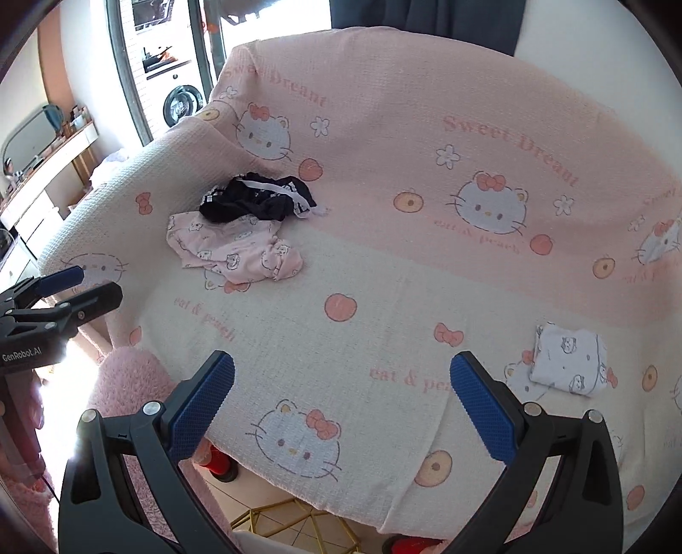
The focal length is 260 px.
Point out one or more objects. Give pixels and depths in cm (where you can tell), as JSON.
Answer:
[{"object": "folded white garment", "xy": [569, 360]}, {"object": "bunched black garment", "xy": [256, 200], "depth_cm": 53.7}, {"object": "crumpled pink garment", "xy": [232, 252], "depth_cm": 48.8}, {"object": "washing machine", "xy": [181, 105]}]

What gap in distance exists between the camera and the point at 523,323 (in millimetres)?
402

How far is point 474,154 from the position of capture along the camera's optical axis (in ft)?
1.280

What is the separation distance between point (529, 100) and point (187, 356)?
72.5 centimetres

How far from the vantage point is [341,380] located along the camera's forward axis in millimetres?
370

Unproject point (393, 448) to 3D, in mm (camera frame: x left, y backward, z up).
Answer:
(-74, -311, -229)

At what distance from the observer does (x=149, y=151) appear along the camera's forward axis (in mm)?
384

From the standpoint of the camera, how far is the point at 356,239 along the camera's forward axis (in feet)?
1.752

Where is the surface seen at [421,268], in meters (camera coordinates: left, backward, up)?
(-0.156, -0.486, 0.030)

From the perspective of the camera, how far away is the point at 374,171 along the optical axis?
0.520 meters

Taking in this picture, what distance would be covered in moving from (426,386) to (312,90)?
22.74 inches

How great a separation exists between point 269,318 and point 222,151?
390mm

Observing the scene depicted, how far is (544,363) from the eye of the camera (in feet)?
1.118

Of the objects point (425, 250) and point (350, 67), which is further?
point (425, 250)

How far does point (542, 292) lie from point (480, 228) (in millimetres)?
198

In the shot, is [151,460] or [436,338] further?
[436,338]

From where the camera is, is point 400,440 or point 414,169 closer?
point 400,440

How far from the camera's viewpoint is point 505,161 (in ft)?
1.204
